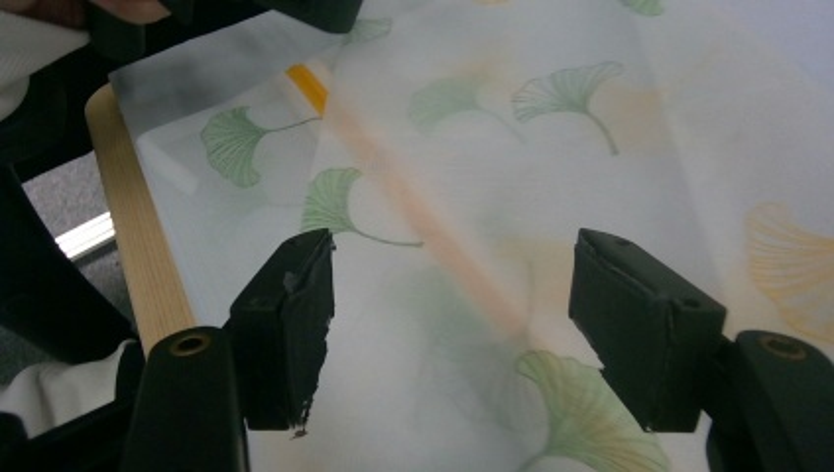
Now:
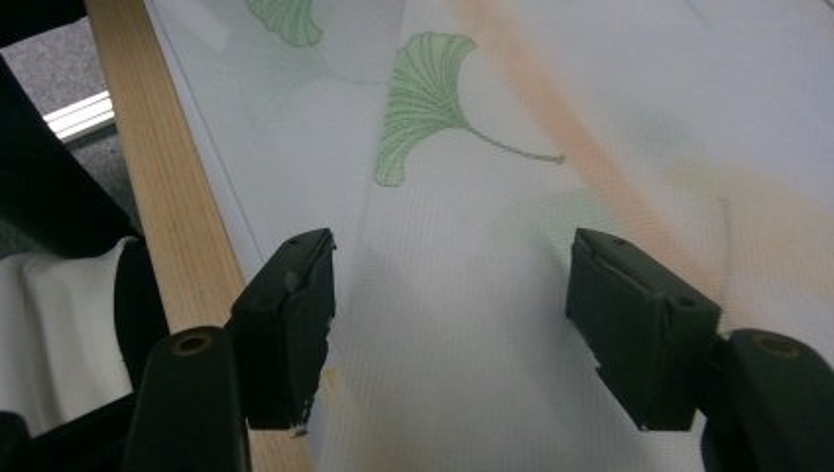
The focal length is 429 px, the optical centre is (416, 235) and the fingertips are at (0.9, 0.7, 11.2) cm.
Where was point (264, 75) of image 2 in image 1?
[221, 209]
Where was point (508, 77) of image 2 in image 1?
[383, 193]
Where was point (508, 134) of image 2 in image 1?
[384, 230]
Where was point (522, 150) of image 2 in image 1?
[393, 241]
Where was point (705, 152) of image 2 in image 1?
[520, 231]
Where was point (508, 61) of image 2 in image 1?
[384, 182]
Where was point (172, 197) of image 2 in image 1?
[159, 302]
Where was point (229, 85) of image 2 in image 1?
[197, 218]
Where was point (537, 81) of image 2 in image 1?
[404, 193]
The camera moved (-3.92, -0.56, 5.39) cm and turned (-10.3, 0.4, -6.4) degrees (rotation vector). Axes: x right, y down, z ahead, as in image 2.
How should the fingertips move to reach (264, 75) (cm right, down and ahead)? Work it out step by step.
Same point in image 1: (221, 209)
Lens distortion: small
Corrected for the turn = (221, 209) rotated by (10.3, -0.4, 6.4) degrees = (220, 107)
Parallax in x = 220 - 264 = -44 px
Pixels from centre = 220 - 416 = -196 px
Depth = (focal length * move right - pixels from centre * move ahead) / parallax = (429 * (-3.92) - (-196) * 5.39) / (-44) = (-1681.68 - (-1056.44)) / (-44) = -625.24 / (-44) = 14.2 cm
Right of the camera = (x - centre x) * depth / focal length = (264 - 416) * 14.2 / 429 = -5.0 cm
Down from the camera = (y - centre y) * depth / focal length = (75 - 235) * 14.2 / 429 = -5.3 cm
From the fingertips = (right, down, depth) - fingertips = (-5.0, -5.3, 14.2) - (0.9, 0.7, 11.2) = (-5.9, -6.0, 3.0) cm
Between the fingers? no
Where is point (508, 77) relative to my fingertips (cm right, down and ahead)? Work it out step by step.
Same point in image 1: (383, 193)
Lens distortion: small
Corrected for the turn = (383, 193) rotated by (10.3, -0.4, 6.4) degrees = (388, 109)
Parallax in x = 388 - 508 = -120 px
Pixels from centre = 388 - 416 = -28 px
Depth = (focal length * move right - pixels from centre * move ahead) / parallax = (429 * (-3.92) - (-28) * 5.39) / (-120) = (-1681.68 - (-150.92)) / (-120) = -1530.76 / (-120) = 12.8 cm
Right of the camera = (x - centre x) * depth / focal length = (508 - 416) * 12.8 / 429 = 2.7 cm
Down from the camera = (y - centre y) * depth / focal length = (77 - 235) * 12.8 / 429 = -4.7 cm
From the fingertips = (right, down, depth) - fingertips = (2.7, -4.7, 12.8) - (0.9, 0.7, 11.2) = (1.8, -5.4, 1.6) cm
Between the fingers? no
